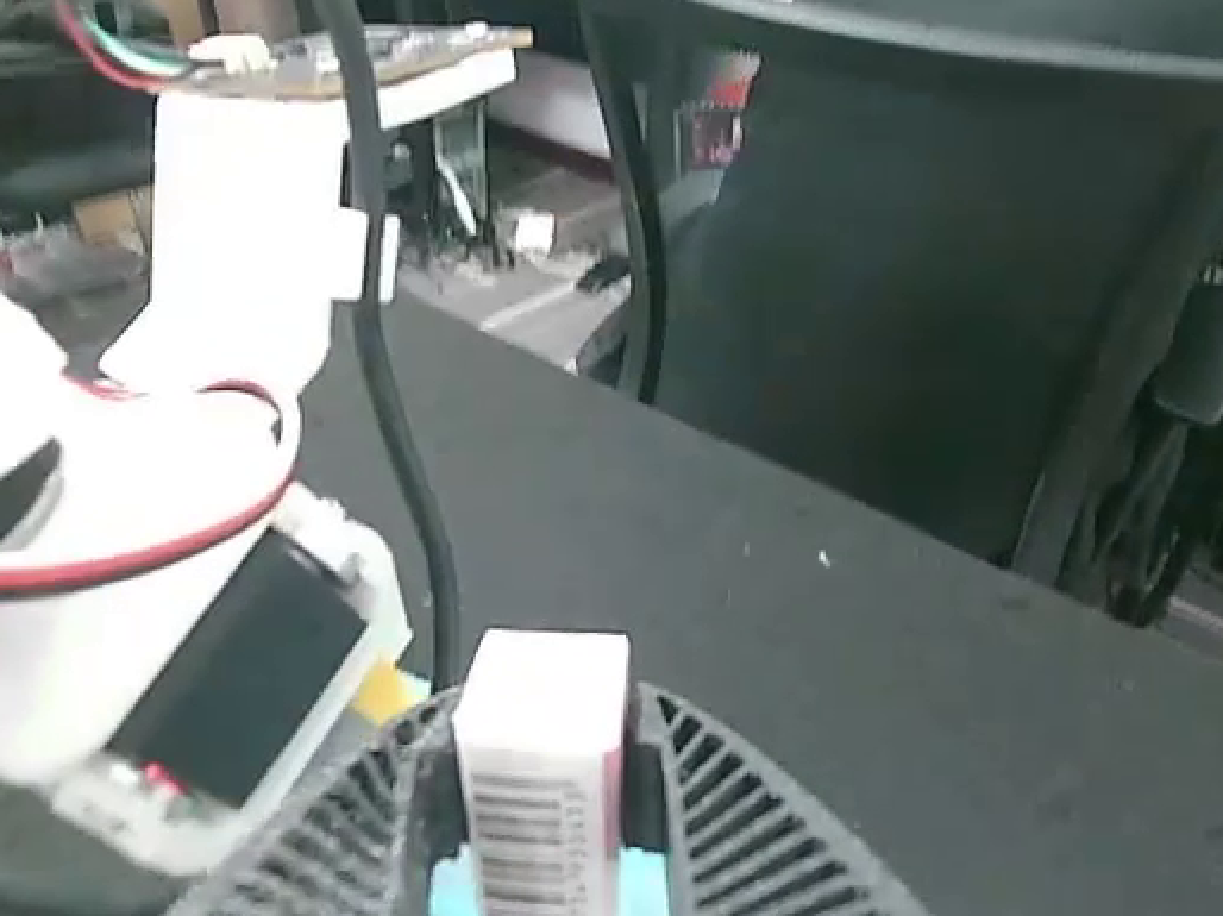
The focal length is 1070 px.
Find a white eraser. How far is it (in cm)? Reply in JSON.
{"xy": [548, 864], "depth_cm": 12.5}
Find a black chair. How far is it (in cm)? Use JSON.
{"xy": [933, 234], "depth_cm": 61.9}
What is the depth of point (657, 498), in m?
0.526
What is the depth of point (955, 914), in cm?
36.7
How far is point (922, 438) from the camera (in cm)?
70.7
